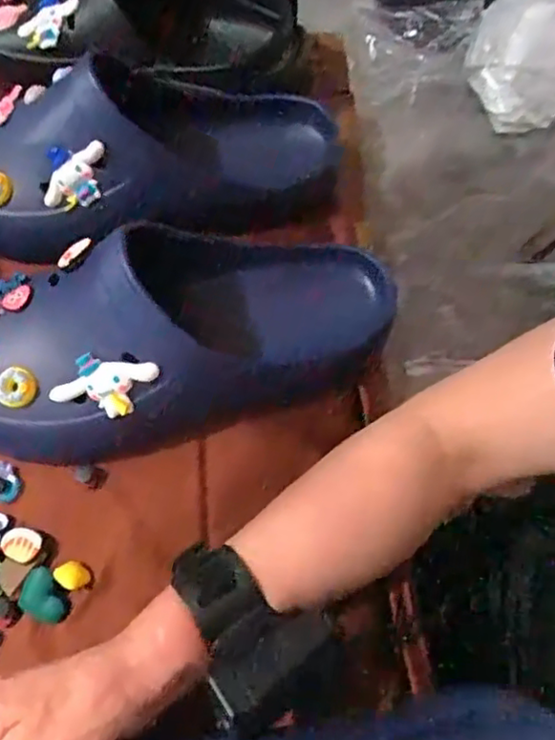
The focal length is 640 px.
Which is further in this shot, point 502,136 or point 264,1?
point 502,136

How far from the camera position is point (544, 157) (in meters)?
1.176

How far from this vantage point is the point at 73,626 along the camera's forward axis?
368 millimetres

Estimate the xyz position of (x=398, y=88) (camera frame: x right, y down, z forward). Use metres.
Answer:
(0.245, -0.568, 1.299)

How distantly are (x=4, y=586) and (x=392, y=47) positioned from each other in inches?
47.62

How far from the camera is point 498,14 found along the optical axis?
3.970 ft

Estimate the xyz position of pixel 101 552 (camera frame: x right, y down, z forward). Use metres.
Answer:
(-0.108, 0.113, 0.392)

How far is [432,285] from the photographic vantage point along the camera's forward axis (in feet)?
3.625

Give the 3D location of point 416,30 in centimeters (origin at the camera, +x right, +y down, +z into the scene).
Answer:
(26.6, -65.3, 123.8)

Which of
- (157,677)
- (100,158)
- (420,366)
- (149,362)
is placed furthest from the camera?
(420,366)

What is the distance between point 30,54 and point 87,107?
13.6 centimetres

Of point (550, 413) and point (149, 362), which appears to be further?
point (149, 362)

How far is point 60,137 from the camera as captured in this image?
1.378 ft

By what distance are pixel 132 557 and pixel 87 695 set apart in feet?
0.334

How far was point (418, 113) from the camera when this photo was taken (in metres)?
1.165

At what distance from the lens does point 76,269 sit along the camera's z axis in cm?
38.7

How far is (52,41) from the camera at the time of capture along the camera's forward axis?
49.0cm

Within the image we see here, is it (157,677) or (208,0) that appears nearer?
(157,677)

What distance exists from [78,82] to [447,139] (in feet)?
2.920

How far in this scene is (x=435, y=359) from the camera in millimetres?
1075

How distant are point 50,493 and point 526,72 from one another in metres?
1.137

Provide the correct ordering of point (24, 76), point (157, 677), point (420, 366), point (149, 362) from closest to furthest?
point (157, 677)
point (149, 362)
point (24, 76)
point (420, 366)

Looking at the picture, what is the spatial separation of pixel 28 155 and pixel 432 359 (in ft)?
2.561
